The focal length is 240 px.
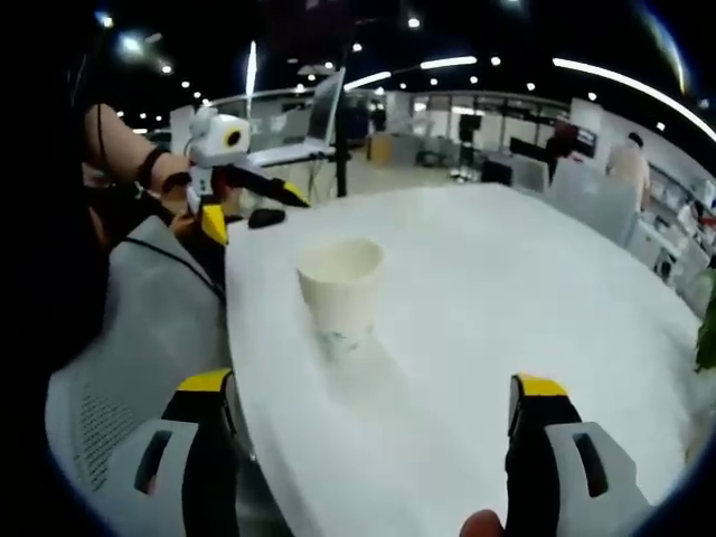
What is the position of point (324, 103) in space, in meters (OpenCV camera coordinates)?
(-0.136, -0.514, 0.580)

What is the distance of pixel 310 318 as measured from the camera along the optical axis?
289 mm

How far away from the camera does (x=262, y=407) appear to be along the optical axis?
184mm

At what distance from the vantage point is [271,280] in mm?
353

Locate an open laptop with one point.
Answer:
[302,140]

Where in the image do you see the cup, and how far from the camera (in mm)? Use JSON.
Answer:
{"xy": [341, 290], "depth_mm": 166}

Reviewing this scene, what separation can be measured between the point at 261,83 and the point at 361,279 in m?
7.006

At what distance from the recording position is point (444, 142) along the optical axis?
507.4cm

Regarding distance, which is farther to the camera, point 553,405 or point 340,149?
point 340,149

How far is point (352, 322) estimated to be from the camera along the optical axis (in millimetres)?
192

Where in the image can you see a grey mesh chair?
(134, 337)

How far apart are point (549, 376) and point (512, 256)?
0.951 feet

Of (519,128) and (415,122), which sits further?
(415,122)

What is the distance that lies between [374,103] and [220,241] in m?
6.436

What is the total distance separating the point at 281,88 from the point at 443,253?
6808mm

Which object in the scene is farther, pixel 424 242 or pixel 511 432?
pixel 424 242

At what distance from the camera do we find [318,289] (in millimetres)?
170

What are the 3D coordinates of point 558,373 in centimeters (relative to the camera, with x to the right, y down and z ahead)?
(23.2, 12.3, 20.4)

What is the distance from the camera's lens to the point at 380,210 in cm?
60.4

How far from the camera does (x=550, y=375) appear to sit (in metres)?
0.204
